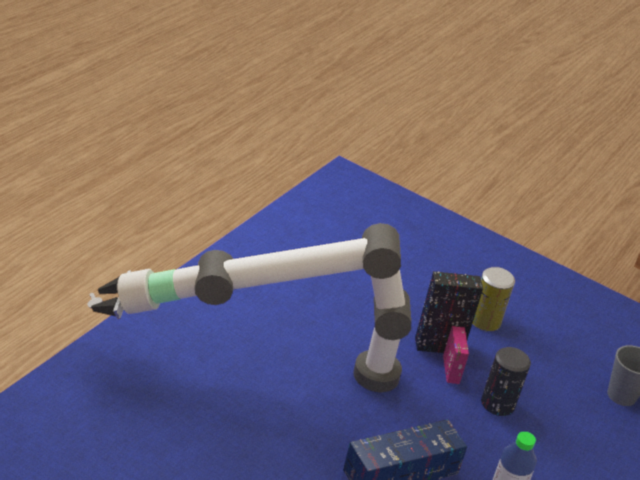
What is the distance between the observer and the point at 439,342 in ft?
7.765

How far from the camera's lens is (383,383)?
2246 millimetres

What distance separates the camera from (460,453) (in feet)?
6.857

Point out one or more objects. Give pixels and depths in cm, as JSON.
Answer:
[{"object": "box", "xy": [455, 355], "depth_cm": 227.5}]

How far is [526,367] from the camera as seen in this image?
220.3cm

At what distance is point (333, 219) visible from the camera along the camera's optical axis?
106.08 inches

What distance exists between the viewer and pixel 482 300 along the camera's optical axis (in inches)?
95.41

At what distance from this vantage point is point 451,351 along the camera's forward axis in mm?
2310

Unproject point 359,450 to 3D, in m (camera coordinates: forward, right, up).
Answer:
(2.036, 0.067, -0.356)

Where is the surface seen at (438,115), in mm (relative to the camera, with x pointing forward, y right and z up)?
(4940, 486, 510)

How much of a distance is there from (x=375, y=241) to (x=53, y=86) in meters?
2.845

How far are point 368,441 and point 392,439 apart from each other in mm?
44

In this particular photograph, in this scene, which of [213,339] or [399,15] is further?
[399,15]

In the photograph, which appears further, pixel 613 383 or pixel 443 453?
pixel 613 383

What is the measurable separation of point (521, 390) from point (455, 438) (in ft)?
0.705

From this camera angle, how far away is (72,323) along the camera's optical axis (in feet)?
11.724

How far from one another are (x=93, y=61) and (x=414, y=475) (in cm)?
317.4

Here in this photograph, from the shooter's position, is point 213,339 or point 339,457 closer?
point 339,457
